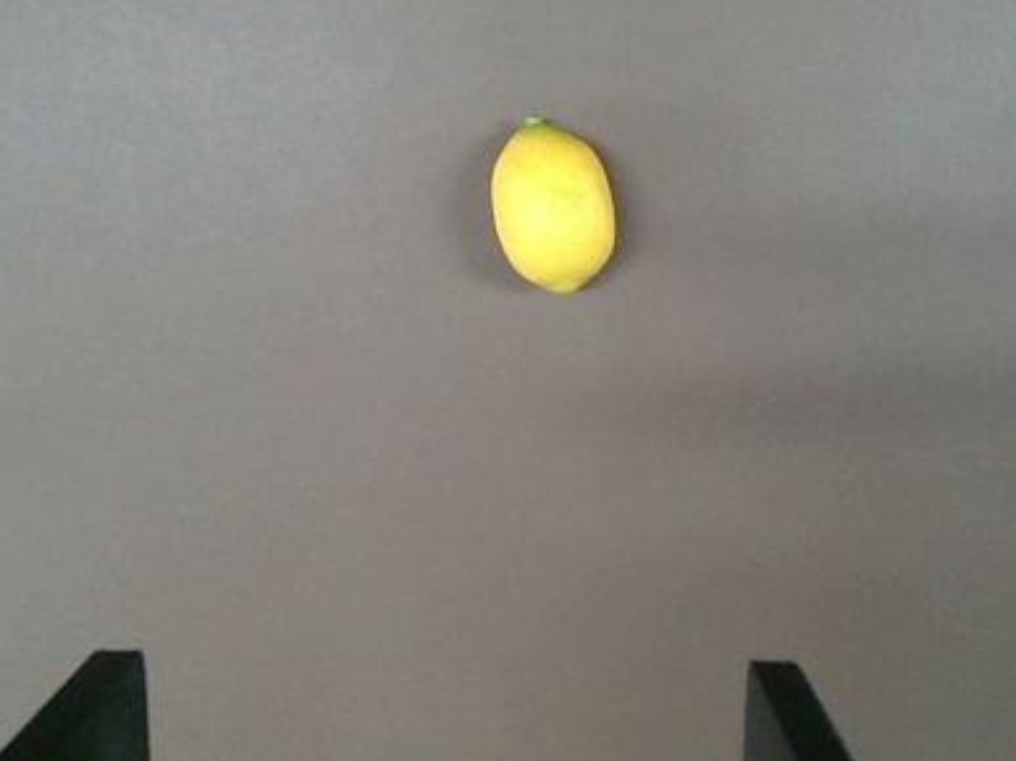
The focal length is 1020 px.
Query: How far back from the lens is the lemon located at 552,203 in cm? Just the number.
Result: 51
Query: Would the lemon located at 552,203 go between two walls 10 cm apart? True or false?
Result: True.
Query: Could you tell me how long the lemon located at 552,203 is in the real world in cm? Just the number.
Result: 9
